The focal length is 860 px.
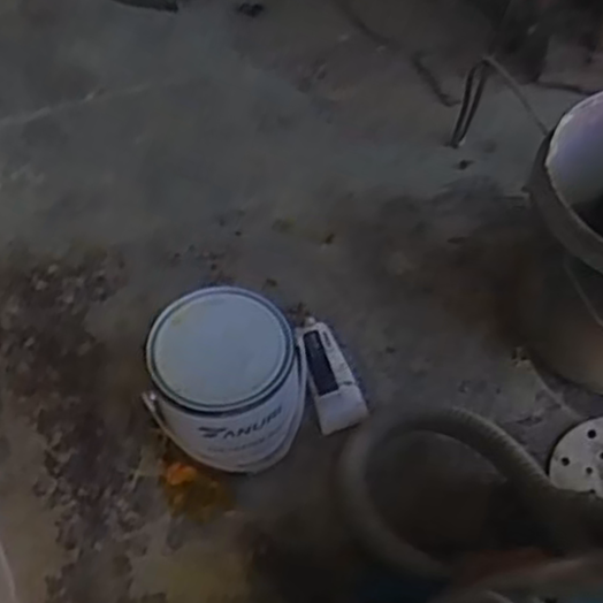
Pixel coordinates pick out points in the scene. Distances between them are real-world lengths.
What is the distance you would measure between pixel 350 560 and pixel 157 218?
551 mm

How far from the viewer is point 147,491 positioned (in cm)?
94.9

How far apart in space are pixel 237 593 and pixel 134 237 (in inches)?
19.69

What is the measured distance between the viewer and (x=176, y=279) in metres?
1.10

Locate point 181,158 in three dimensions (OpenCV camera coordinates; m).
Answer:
(-0.172, -0.205, 1.238)

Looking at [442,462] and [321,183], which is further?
[321,183]

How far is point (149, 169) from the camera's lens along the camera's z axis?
1232mm

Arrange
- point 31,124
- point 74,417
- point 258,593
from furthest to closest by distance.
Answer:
1. point 31,124
2. point 74,417
3. point 258,593

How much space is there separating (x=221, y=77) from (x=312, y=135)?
0.19 meters

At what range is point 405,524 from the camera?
34.65 inches

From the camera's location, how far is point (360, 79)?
4.211 ft

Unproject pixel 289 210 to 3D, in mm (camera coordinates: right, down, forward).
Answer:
(-16, -121, 1138)

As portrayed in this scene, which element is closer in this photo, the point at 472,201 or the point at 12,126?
the point at 472,201

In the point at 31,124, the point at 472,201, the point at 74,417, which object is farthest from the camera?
the point at 31,124

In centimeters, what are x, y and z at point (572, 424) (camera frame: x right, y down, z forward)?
(31.1, 14.1, 97.0)

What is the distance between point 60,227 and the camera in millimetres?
1170

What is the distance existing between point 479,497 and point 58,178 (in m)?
0.73

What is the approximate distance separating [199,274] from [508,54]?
59.3 centimetres

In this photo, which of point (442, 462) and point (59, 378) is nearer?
point (442, 462)

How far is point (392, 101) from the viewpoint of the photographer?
1.27 meters

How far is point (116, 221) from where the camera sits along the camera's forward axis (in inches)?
46.28

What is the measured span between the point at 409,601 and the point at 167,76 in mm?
851

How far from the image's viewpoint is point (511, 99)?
122.9cm
